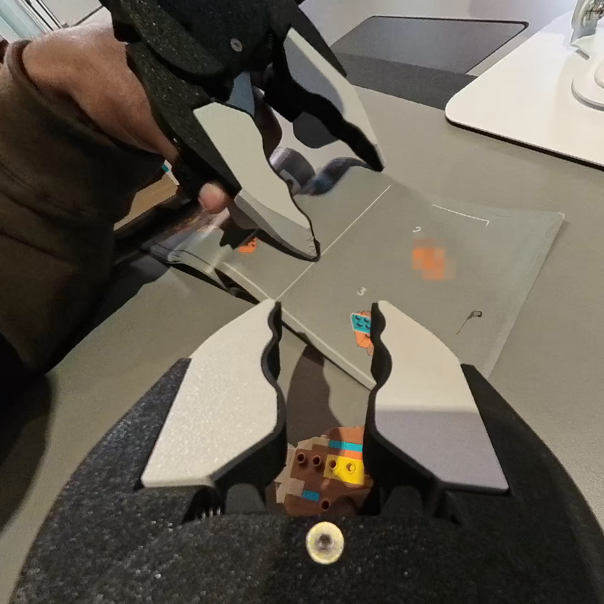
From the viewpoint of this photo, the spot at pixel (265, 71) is twenty centimetres away.
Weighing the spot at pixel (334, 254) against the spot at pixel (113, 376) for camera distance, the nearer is the spot at pixel (334, 254).
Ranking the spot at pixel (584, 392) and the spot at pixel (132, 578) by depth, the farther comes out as the spot at pixel (584, 392).
